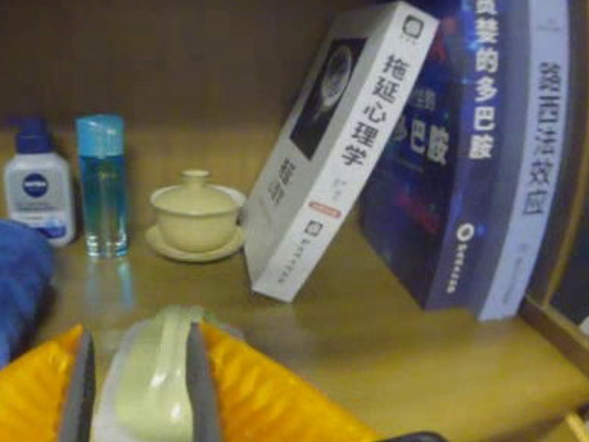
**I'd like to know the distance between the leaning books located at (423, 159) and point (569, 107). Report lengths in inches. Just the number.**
4.8

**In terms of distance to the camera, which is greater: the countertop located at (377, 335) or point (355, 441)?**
countertop located at (377, 335)

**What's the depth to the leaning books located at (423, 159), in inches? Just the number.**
14.5

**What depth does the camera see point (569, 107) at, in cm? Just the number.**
28.7

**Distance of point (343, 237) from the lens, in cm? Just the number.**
50.7

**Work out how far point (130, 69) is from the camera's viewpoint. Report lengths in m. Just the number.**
0.444

